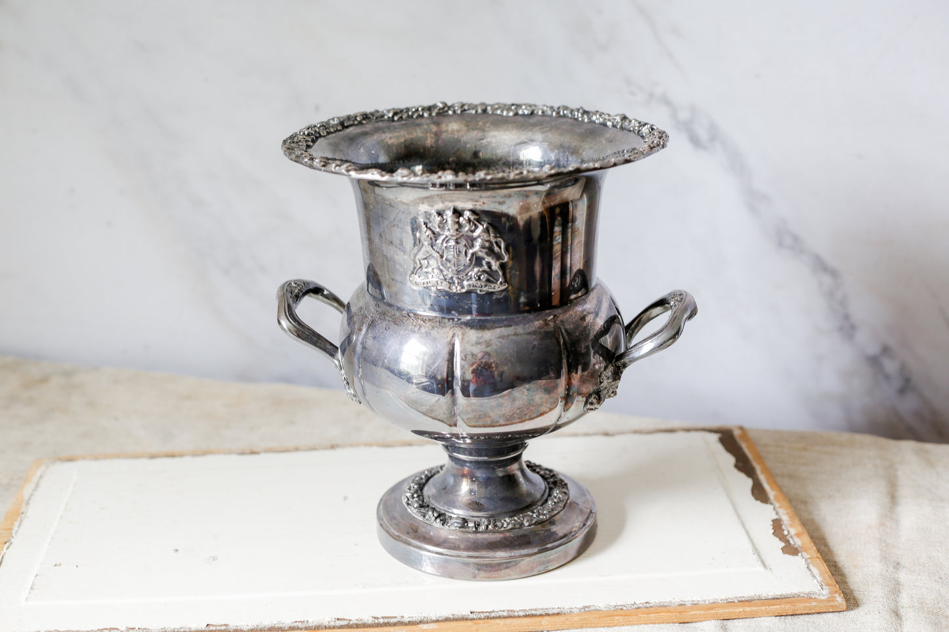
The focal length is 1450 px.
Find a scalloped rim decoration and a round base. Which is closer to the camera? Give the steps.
Scalloped rim decoration: at (460, 176), depth: about 74.2 cm
Round base: at (486, 543), depth: about 85.2 cm
Comparison: 74.2 < 85.2
Answer: scalloped rim decoration
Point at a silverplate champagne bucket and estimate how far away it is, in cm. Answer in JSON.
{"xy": [479, 316], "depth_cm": 79.4}
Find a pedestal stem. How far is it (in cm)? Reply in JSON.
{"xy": [485, 481], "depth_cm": 87.9}
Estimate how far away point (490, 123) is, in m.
0.870
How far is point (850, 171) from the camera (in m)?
1.019
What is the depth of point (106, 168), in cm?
112.5
